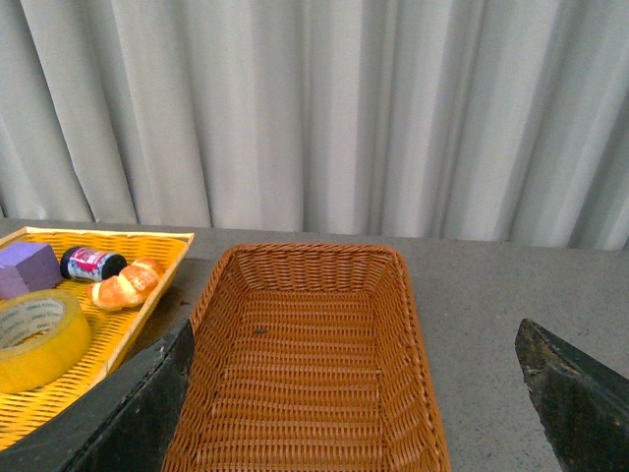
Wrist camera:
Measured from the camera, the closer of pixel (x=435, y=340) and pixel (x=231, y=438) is pixel (x=231, y=438).
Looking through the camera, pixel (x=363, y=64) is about 57 cm away.
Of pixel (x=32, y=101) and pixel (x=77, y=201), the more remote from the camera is pixel (x=77, y=201).
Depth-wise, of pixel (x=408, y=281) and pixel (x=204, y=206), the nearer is pixel (x=408, y=281).
